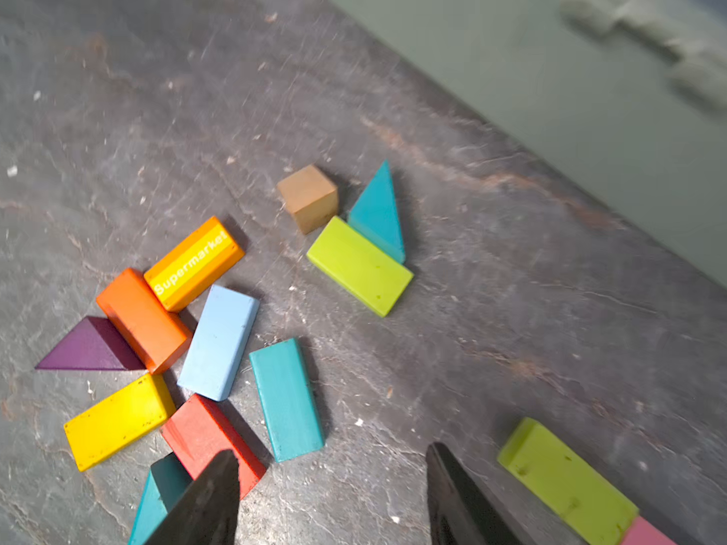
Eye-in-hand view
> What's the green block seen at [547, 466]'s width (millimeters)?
About 29mm across.
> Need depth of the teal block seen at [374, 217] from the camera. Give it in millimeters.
Around 193mm.
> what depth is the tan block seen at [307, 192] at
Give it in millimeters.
It's about 198mm away.
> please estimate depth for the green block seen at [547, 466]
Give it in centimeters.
17.7cm from the camera.
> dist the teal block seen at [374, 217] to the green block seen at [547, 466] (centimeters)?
That's roughly 15.6cm.
